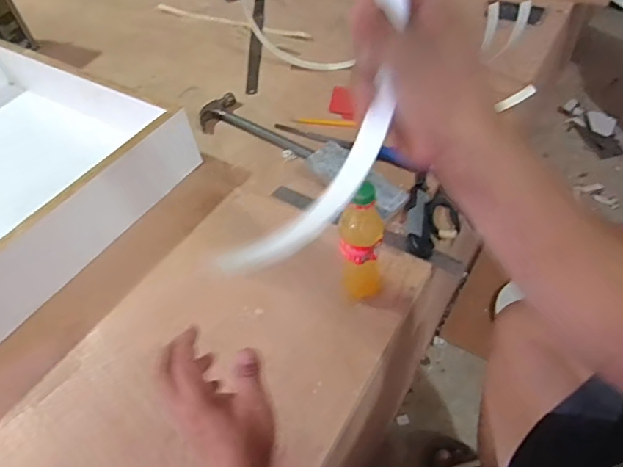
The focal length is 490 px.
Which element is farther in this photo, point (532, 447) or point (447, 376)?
point (447, 376)

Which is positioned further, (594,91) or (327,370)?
(594,91)

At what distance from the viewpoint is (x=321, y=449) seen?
53.8 cm

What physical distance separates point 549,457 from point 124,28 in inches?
46.89

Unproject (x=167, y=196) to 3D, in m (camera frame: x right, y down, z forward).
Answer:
(-0.234, -0.060, 0.805)

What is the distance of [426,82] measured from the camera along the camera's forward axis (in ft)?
0.99

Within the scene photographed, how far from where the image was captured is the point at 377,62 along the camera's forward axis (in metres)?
0.32

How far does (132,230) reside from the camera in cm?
76.8

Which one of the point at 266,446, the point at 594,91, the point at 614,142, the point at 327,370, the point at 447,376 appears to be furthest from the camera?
the point at 594,91

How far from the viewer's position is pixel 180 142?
31.16 inches

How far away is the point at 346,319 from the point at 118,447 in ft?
1.01

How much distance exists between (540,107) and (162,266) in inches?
44.35

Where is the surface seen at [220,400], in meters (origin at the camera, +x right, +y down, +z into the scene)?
(-0.080, 0.148, 0.428)

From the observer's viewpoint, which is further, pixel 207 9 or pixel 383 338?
pixel 207 9

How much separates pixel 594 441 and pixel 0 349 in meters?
0.73

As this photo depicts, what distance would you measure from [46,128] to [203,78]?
1.030ft

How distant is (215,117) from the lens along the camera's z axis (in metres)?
0.93

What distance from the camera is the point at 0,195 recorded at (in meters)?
0.93

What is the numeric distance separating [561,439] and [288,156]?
583 millimetres

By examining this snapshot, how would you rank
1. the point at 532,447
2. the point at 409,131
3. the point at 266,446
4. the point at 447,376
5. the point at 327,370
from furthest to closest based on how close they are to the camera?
the point at 447,376 → the point at 327,370 → the point at 532,447 → the point at 266,446 → the point at 409,131

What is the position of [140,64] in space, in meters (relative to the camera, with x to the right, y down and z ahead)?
(-0.366, -0.362, 1.073)

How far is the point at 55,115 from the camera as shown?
0.95 m

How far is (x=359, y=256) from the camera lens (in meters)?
0.58
